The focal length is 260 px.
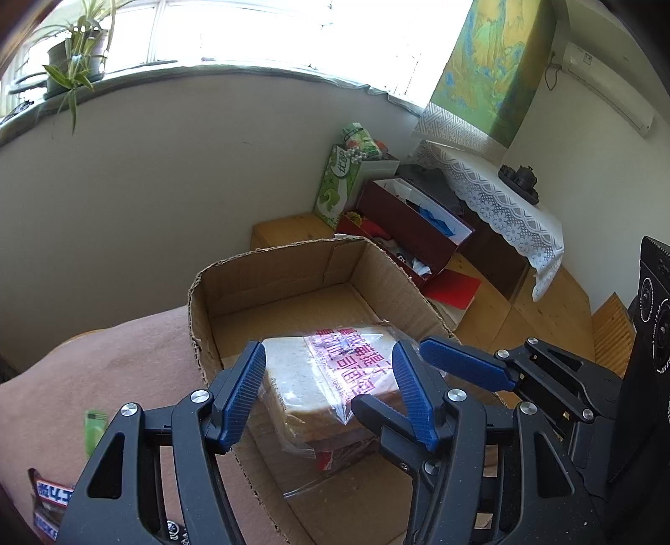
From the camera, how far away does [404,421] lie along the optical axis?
88 millimetres

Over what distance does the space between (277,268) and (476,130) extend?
1378 millimetres

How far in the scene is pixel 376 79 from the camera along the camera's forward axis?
1.887 ft

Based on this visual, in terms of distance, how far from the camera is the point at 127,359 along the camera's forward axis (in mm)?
161

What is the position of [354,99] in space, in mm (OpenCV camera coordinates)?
(67, -491, 581)

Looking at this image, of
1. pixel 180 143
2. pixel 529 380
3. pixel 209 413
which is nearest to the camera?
pixel 209 413

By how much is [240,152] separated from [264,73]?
19.3 centimetres

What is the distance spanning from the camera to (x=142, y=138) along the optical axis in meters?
0.336

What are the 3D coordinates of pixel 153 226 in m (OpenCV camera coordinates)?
(-0.404, -0.120, 0.483)

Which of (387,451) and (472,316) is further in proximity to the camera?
(472,316)

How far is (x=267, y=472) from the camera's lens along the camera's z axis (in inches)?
5.25

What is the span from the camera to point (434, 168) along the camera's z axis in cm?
90.8

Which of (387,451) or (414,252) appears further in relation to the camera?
(414,252)

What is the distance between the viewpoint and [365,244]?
0.247 meters

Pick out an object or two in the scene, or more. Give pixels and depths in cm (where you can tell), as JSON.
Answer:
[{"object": "cardboard box", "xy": [292, 268], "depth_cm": 22.9}, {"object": "bagged bread", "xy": [335, 377], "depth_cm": 14.1}, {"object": "green packet", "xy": [94, 426]}]

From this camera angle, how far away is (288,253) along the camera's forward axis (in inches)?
8.44

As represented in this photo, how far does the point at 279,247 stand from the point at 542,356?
0.199 metres

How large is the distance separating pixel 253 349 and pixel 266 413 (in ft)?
0.316
